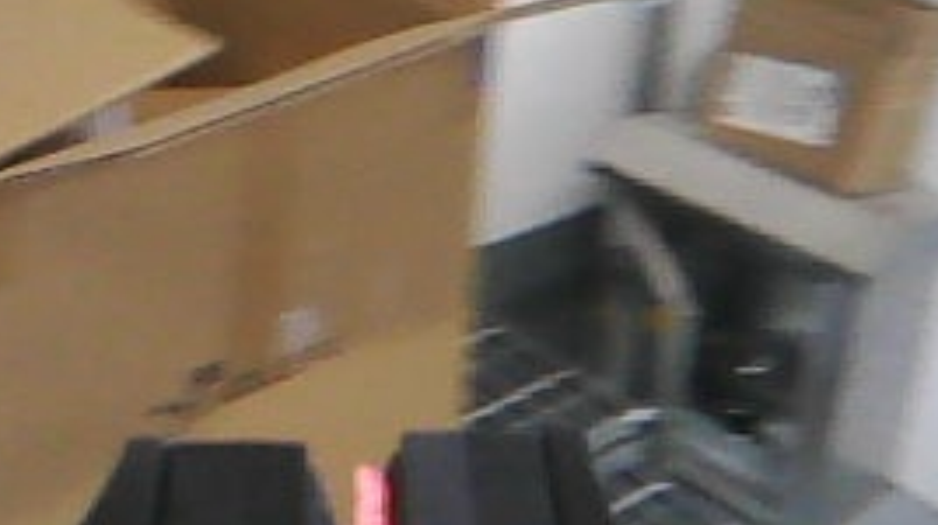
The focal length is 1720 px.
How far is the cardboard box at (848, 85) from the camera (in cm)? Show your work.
Real size ≈ 20.3 cm
Opposite edges: (725, 49), (926, 109)
Size in the image = √((926 - 725)² + (109 - 49)²) = 210 px
Distance = focal length · real size / size in the image = 1720 · 20.3 / 210 = 166.3 cm
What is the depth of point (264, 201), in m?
1.17
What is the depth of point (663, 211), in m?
1.76
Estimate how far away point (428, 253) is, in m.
1.31
